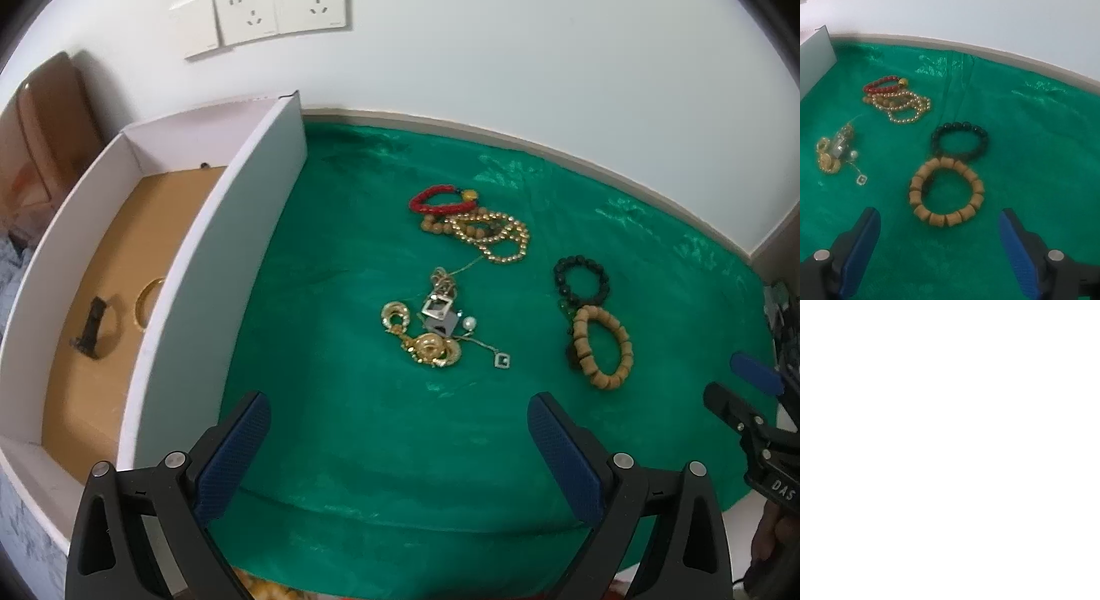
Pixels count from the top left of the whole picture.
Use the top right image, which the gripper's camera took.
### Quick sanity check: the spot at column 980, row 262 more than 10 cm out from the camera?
Yes

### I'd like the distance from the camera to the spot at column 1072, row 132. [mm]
315

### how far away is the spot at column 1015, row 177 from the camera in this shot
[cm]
27.7

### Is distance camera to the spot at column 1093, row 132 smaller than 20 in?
Yes

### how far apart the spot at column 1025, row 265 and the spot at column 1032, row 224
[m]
0.183

